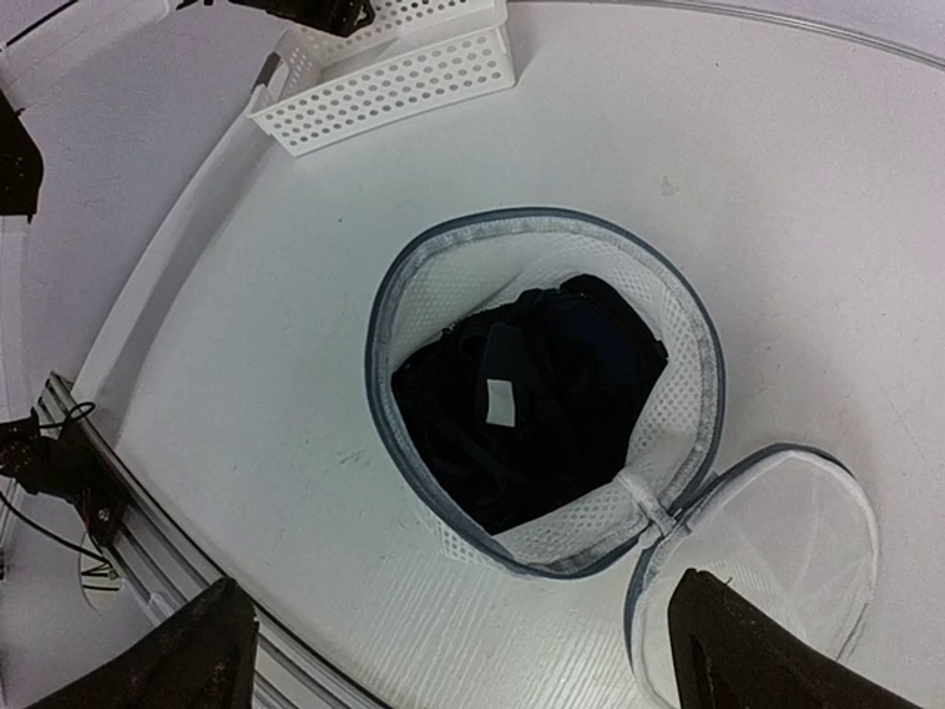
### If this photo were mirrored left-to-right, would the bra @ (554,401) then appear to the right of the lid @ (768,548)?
yes

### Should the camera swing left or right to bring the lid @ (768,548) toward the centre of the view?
right

